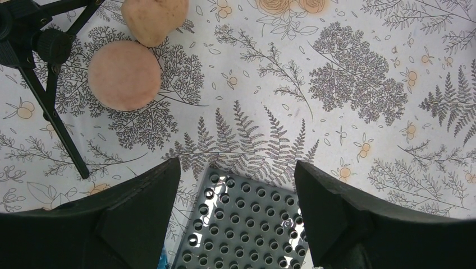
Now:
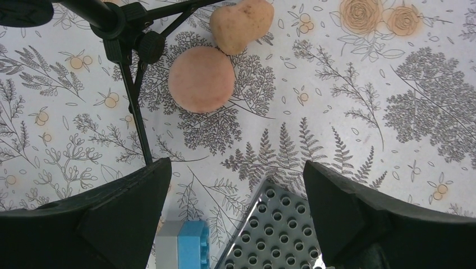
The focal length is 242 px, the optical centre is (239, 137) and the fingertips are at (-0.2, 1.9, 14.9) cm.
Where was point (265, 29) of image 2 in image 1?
[182, 17]
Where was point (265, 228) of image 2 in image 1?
[215, 213]
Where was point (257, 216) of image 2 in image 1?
[206, 203]
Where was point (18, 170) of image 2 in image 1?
out of view
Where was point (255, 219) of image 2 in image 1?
[204, 206]
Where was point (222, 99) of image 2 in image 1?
[151, 93]
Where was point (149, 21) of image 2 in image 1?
[46, 18]
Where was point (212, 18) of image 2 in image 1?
[122, 9]
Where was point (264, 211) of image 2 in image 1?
[211, 197]
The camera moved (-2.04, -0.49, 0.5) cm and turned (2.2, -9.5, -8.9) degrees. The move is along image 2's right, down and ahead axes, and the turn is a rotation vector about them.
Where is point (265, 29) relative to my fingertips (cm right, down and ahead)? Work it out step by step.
Match in image 1: (182, 17)
Lens distortion: small
With the camera's turn undone = (182, 17) rotated by (-2.2, 9.5, 8.9) degrees = (241, 26)
Parallax in x = 241 − 265 = -24 px
Pixels from centre = 241 − 239 = 2 px
Depth = (focal length × move right − pixels from centre × move ahead) ÷ parallax = (242 × (-2.04) − 2 × 0.5) ÷ (-24) = (-493.68 − 1) ÷ (-24) = -494.68 ÷ (-24) = 20.6 cm
Right of the camera = (x − centre x) × depth ÷ focal length = (265 − 239) × 20.6 ÷ 242 = 2.2 cm
Down from the camera = (y − centre y) × depth ÷ focal length = (29 − 137) × 20.6 ÷ 242 = -9.2 cm
Offset = (right, down, depth) − fingertips = (2.2, -9.2, 20.6) − (-0.2, 1.9, 14.9) = (2.4, -11.1, 5.7) cm
Would closing now pinch that exact spot? no
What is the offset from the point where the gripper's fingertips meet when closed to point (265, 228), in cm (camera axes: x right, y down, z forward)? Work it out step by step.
Match in image 1: (215, 213)
Lens distortion: small
With the camera's turn undone = (215, 213) rotated by (-2.2, 9.5, 8.9) degrees = (243, 221)
Parallax in x = 243 − 265 = -22 px
Pixels from centre = 243 − 239 = 4 px
Depth = (focal length × move right − pixels from centre × move ahead) ÷ parallax = (242 × (-2.04) − 4 × 0.5) ÷ (-22) = (-493.68 − 2) ÷ (-22) = -495.68 ÷ (-22) = 22.5 cm
Right of the camera = (x − centre x) × depth ÷ focal length = (265 − 239) × 22.5 ÷ 242 = 2.4 cm
Down from the camera = (y − centre y) × depth ÷ focal length = (228 − 137) × 22.5 ÷ 242 = 8.5 cm
Offset = (right, down, depth) − fingertips = (2.4, 8.5, 22.5) − (-0.2, 1.9, 14.9) = (2.6, 6.6, 7.6) cm
Would closing now pinch that exact spot? no
